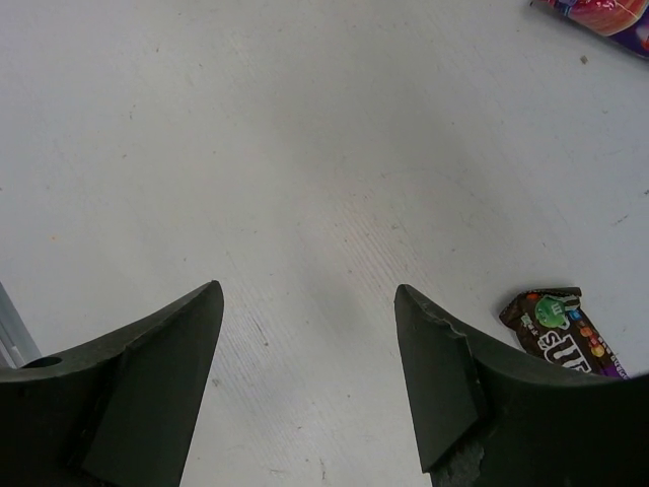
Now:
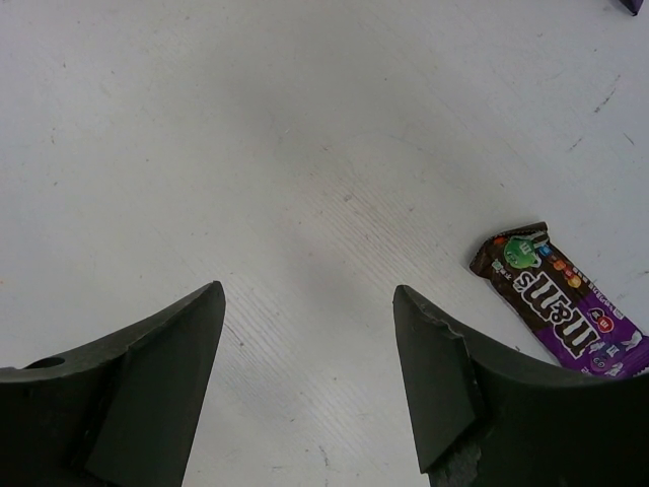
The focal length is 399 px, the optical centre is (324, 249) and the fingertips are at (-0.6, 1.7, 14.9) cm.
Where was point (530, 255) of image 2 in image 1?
[560, 316]
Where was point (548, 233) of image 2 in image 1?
[580, 299]
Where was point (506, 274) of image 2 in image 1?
[533, 330]
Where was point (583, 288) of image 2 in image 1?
[605, 359]
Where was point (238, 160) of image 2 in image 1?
[300, 170]
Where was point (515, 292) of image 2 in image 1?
[539, 349]
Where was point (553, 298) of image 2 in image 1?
[574, 362]
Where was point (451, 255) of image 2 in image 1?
[483, 301]
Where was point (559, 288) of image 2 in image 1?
[582, 354]
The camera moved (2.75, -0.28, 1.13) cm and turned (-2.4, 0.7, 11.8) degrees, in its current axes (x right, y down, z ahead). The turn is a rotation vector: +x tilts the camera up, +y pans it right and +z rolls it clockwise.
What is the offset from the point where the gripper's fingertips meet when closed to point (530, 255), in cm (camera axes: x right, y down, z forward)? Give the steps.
In image 1: (560, 316)
Lens distortion: small
Without the rotation = (560, 316) rotated by (2.4, -0.7, -11.8) degrees = (560, 250)
Parallax in x = 560 - 530 = 30 px
Pixels from centre = 560 - 324 = 236 px
Depth = (focal length * move right - pixels from centre * move ahead) / parallax = (399 * 2.75 - 236 * 1.13) / 30 = (1097.25 - 266.68) / 30 = 830.57 / 30 = 27.7 cm
Right of the camera = (x - centre x) * depth / focal length = (530 - 324) * 27.7 / 399 = 14.3 cm
Down from the camera = (y - centre y) * depth / focal length = (255 - 249) * 27.7 / 399 = 0.4 cm
Offset = (right, down, depth) - fingertips = (14.3, 0.4, 27.7) - (-0.6, 1.7, 14.9) = (14.9, -1.3, 12.8) cm
Between the fingers? no
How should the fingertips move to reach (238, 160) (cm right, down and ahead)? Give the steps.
In image 1: (300, 170)
Lens distortion: small
Without the rotation = (300, 170) rotated by (2.4, -0.7, -11.8) degrees = (277, 160)
Parallax in x = 277 - 238 = 39 px
Pixels from centre = 277 - 324 = -47 px
Depth = (focal length * move right - pixels from centre * move ahead) / parallax = (399 * 2.75 - (-47) * 1.13) / 39 = (1097.25 - (-53.11)) / 39 = 1150.36 / 39 = 29.5 cm
Right of the camera = (x - centre x) * depth / focal length = (238 - 324) * 29.5 / 399 = -6.4 cm
Down from the camera = (y - centre y) * depth / focal length = (160 - 249) * 29.5 / 399 = -6.6 cm
Offset = (right, down, depth) - fingertips = (-6.4, -6.6, 29.5) - (-0.6, 1.7, 14.9) = (-5.8, -8.3, 14.6) cm
Between the fingers? no
